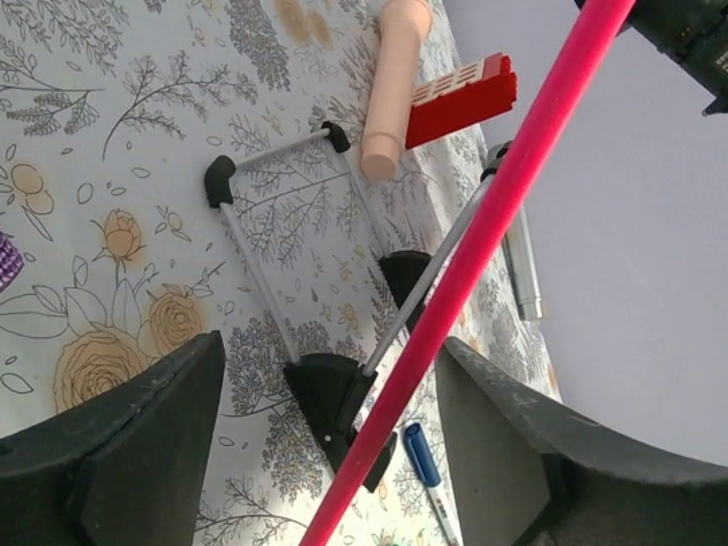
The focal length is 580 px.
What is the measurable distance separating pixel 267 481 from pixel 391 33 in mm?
397

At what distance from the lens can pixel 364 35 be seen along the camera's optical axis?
501 millimetres

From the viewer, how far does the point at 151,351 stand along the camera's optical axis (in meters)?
0.207

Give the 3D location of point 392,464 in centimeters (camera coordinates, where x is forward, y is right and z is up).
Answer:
(34.8, 1.7, -11.5)

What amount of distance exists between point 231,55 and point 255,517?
0.227m

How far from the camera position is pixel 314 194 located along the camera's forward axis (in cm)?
34.7

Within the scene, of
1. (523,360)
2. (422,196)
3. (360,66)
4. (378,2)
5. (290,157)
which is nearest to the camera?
(290,157)

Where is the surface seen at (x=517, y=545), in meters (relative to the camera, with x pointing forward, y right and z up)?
(0.081, 0.021, -0.038)

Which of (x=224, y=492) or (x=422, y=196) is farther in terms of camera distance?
(x=422, y=196)

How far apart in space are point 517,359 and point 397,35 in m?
0.384

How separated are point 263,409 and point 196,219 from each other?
8.8 centimetres

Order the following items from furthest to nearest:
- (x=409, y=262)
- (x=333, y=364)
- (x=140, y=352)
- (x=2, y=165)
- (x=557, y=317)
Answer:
(x=557, y=317) → (x=409, y=262) → (x=333, y=364) → (x=140, y=352) → (x=2, y=165)

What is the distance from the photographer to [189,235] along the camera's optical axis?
24.0 centimetres

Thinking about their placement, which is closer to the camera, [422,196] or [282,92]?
[282,92]

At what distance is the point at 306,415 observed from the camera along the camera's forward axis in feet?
0.912

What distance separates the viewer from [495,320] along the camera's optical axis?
2.091 ft

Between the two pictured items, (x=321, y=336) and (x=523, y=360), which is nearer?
(x=321, y=336)

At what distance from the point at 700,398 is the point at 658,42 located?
1.739 ft

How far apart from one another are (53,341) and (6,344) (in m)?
0.015

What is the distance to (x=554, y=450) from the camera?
0.077m

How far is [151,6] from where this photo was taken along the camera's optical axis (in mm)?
257

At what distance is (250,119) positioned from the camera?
30.6 centimetres

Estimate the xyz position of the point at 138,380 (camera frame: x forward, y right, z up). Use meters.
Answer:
(0.105, -0.042, -0.020)
